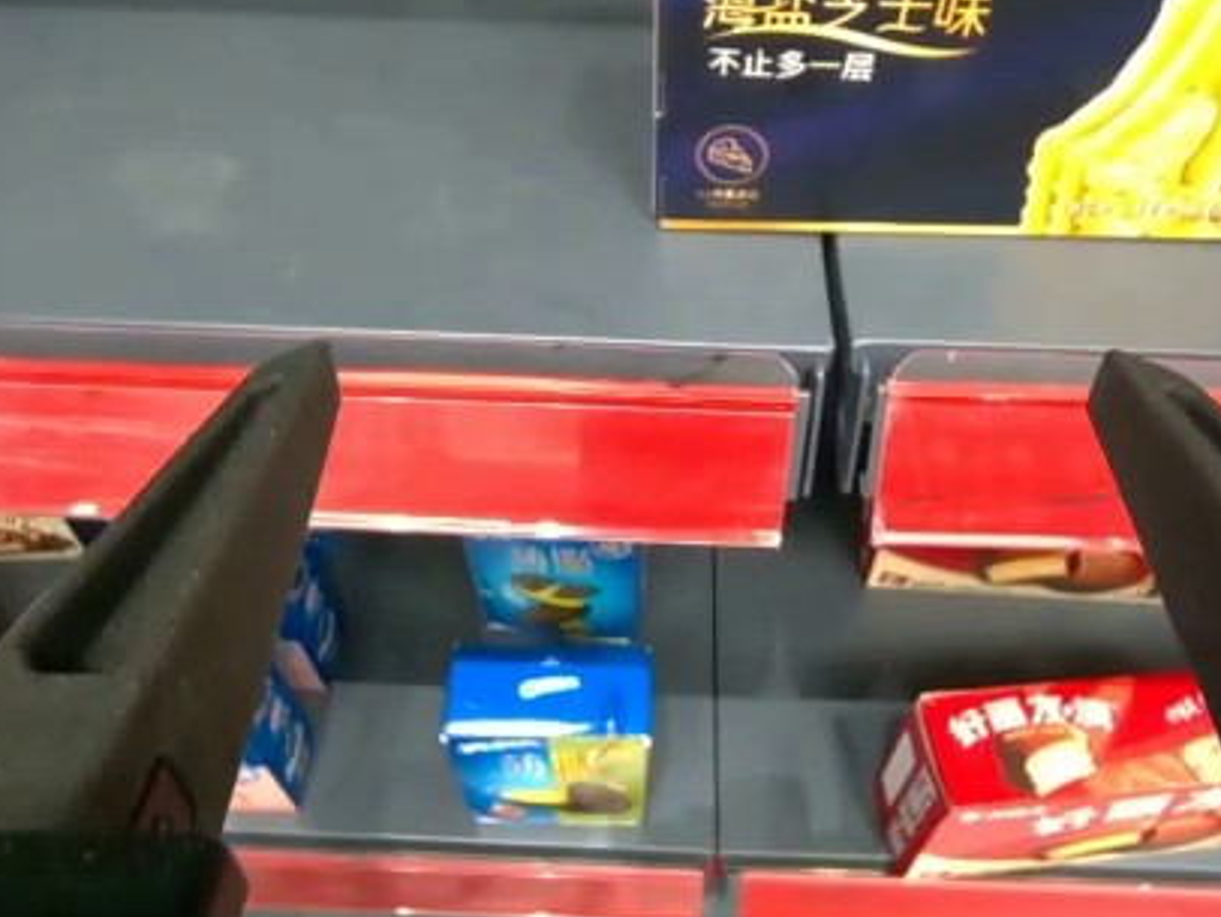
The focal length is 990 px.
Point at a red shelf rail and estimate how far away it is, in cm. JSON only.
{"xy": [627, 458], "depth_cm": 22.8}
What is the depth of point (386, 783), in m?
0.55
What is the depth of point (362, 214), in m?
0.25
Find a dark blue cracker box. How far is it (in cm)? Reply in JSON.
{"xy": [278, 753], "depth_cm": 51.8}
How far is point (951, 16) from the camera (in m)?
0.20
